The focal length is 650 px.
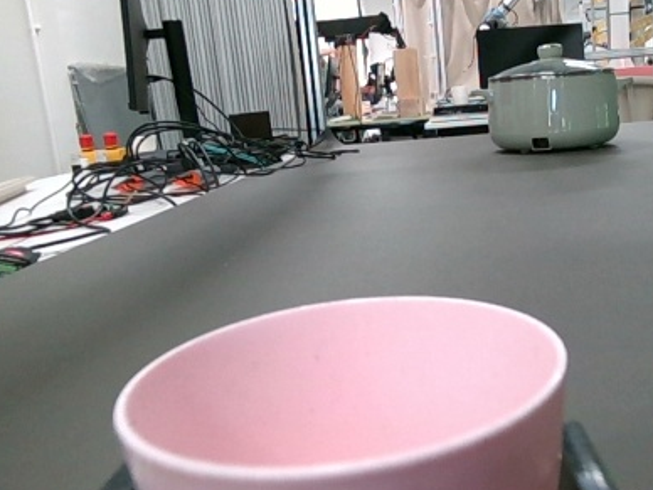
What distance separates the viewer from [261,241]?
645 mm

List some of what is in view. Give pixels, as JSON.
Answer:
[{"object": "cup", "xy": [347, 460]}]

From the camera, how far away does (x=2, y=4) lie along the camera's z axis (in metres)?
2.581

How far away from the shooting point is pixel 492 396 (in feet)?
0.426

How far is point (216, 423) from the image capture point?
132 mm

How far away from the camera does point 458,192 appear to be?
0.788 metres

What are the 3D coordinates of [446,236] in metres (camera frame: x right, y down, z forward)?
(0.106, -0.007, 0.567)

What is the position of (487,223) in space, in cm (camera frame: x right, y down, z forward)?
(15.2, -2.1, 60.2)

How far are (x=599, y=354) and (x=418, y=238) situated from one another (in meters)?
0.291

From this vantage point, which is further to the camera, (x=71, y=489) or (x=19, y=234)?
(x=19, y=234)

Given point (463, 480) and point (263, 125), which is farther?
point (263, 125)

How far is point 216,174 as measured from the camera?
1.265 metres

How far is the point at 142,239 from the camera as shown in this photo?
717 millimetres

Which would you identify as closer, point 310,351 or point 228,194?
point 310,351

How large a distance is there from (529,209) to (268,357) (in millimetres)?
552

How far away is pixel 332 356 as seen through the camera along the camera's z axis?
0.143m

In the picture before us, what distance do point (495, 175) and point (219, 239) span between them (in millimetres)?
427
